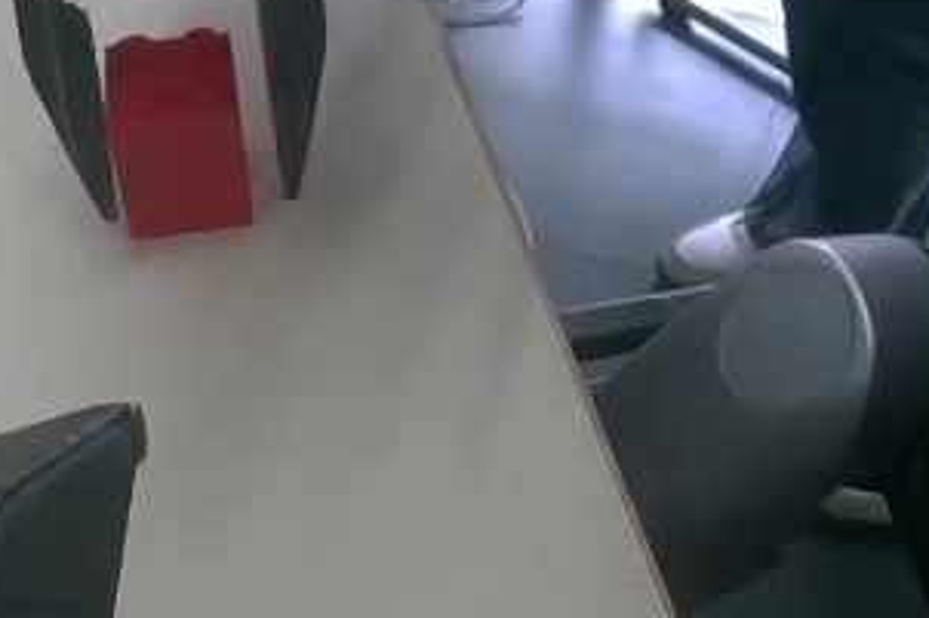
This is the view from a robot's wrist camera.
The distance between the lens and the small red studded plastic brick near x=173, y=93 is 28 cm.
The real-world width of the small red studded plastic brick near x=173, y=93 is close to 3 cm.
